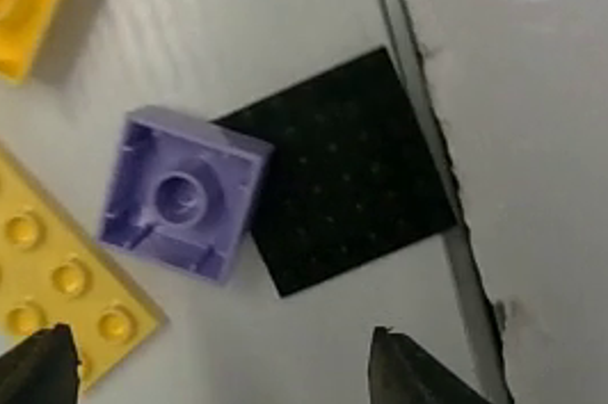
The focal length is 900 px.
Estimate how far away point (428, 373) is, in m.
0.12
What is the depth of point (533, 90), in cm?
20.8
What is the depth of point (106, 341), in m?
0.22
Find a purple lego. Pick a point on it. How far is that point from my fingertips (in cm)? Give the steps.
Where the fingertips would meet: at (219, 356), depth ≈ 14.9 cm
Purple lego: at (188, 176), depth ≈ 19.7 cm
Ahead = object depth - fingertip depth = 19.7 - 14.9 = 4.8 cm
Right of the fingertips ≈ -0.9 cm
Down from the fingertips ≈ -3.3 cm
Total distance = √(ahead² + right² + down²) = √(4.8² + (-0.9)² + (-3.3)²) = 5.9 cm
